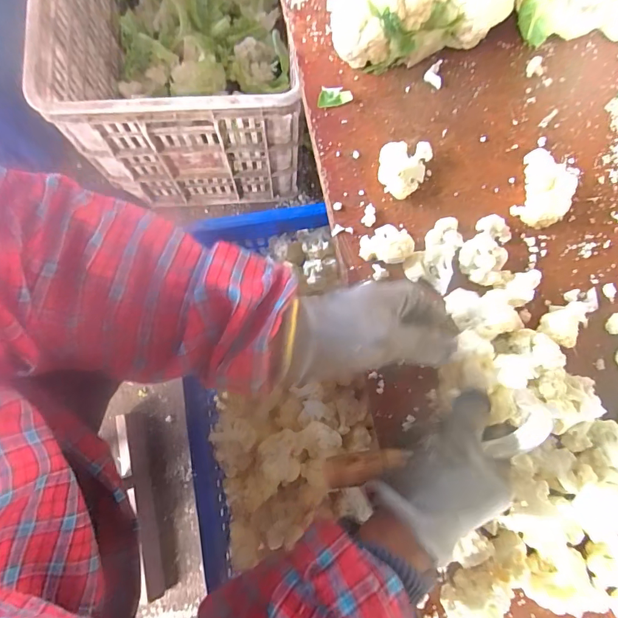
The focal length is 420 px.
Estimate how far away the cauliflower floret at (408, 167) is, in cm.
42.1
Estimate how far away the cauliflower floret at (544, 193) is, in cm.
41.4
